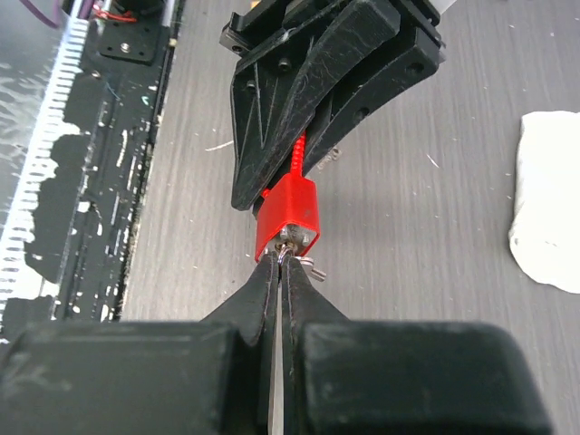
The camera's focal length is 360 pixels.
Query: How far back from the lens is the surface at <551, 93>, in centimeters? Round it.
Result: Roughly 58 cm from the viewpoint.
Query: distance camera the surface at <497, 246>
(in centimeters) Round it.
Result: About 48 cm.
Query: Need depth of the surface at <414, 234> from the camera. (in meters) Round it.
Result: Around 0.46 m.
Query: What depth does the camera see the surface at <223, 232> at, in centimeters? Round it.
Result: 42 cm.
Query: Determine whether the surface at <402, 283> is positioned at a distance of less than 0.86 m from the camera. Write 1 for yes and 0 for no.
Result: 1
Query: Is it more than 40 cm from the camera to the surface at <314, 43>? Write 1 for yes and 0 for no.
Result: 0
